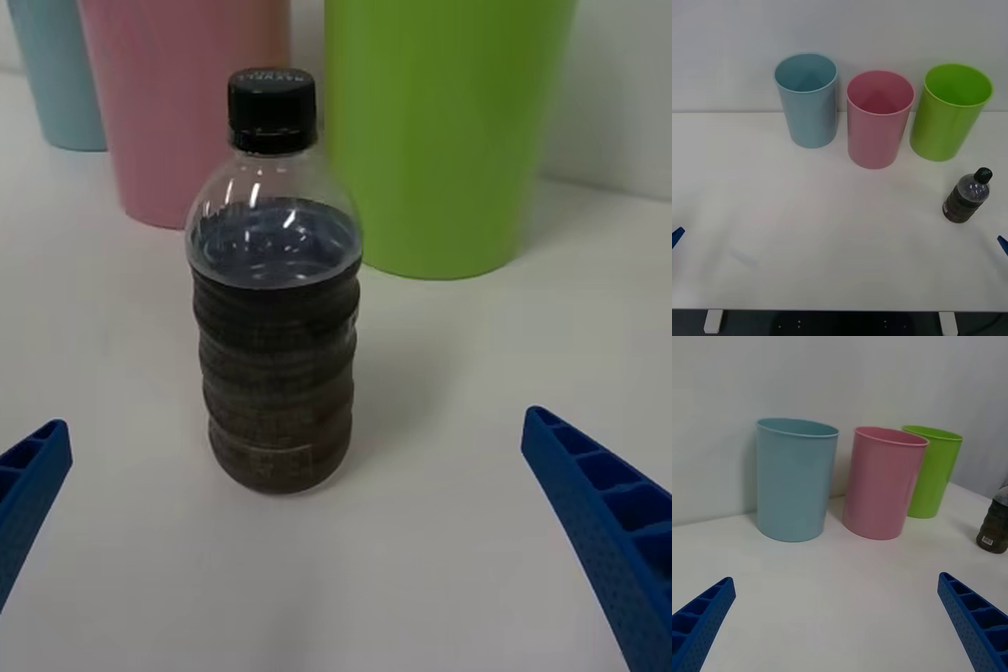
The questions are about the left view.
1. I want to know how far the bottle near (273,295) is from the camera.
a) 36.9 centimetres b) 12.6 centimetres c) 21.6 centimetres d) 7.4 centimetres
c)
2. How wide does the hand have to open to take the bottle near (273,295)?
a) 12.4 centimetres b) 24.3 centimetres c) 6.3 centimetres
c)
